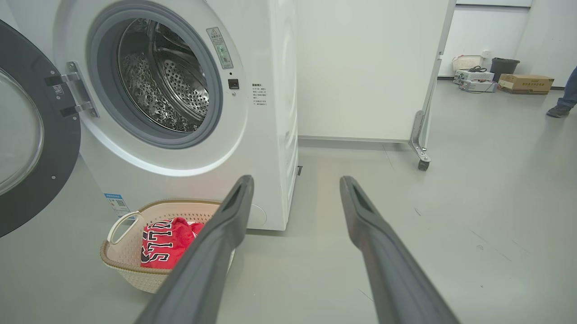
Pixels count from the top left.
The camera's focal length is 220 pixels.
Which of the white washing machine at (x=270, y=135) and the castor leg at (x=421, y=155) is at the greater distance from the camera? The castor leg.
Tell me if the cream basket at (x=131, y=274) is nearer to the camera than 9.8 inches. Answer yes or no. No.
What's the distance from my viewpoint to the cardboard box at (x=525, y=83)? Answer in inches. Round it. ~87 inches.
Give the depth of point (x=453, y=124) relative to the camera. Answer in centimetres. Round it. ~153 centimetres.
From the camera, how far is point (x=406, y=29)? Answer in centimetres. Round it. ~89 centimetres.
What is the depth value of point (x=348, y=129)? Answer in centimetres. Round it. ~116 centimetres.
